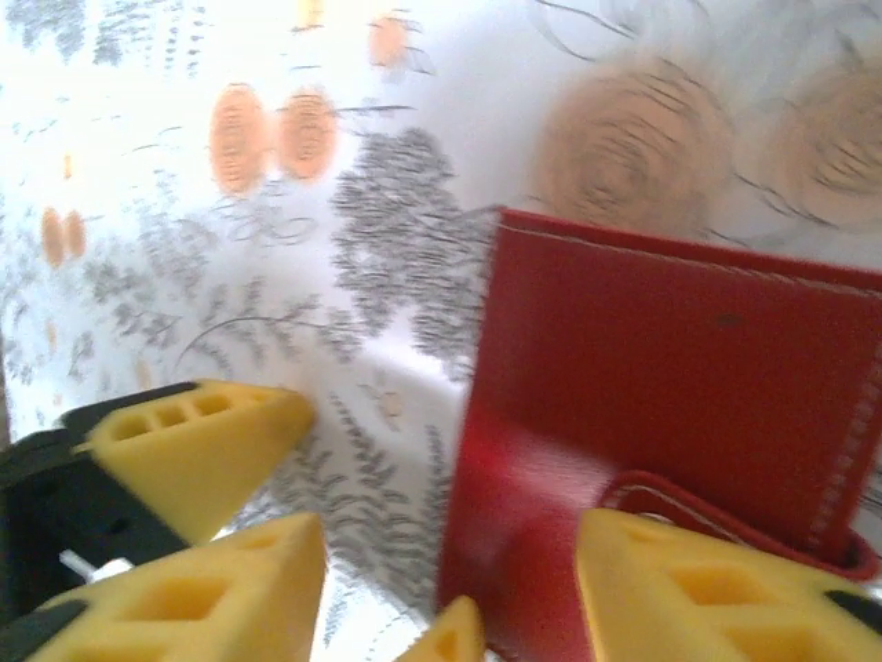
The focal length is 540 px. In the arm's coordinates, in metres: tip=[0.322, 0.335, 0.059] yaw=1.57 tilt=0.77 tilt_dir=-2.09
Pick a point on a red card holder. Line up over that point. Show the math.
Red card holder: pixel (706, 378)
Spot straight below the gripper: (530, 490)
Offset right in the image ≈ 0.035 m
Offset up in the image ≈ 0.028 m
Image right, in the arm's axes = (cos(yaw), sin(yaw)) = (cos(1.57), sin(1.57)) = (0.001, 1.000)
Image up, in the arm's axes = (-sin(yaw), cos(yaw)) = (-1.000, 0.001)
Move = offset right × image right + offset up × image up = 0.035 × (0.001, 1.000) + 0.028 × (-1.000, 0.001) = (-0.028, 0.035) m
New position = tip + move = (0.322, 0.335) + (-0.028, 0.035) = (0.294, 0.370) m
Length of the move = √((-0.028)² + 0.035²) = 0.045 m
Lined up before the move (within 0.02 m)? 0.045 ≥ 0.02, so no
